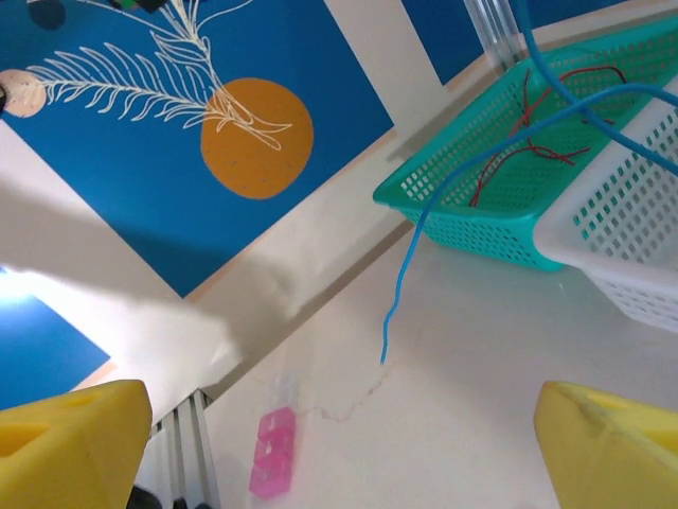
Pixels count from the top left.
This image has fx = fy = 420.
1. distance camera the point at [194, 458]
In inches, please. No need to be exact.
20
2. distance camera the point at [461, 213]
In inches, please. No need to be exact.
16
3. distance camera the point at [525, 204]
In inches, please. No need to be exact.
20
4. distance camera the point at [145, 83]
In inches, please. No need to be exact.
20
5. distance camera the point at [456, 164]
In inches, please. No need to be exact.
23
